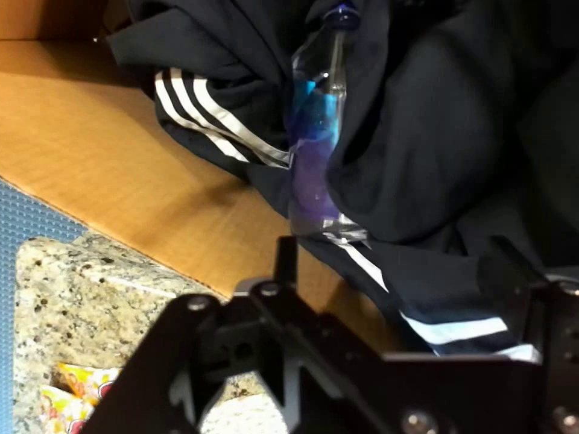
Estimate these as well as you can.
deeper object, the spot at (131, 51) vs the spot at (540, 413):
the spot at (131, 51)
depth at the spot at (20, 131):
0.240m
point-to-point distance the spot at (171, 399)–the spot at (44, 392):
0.462m
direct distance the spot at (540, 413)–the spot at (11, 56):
0.357m
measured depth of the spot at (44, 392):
0.461m
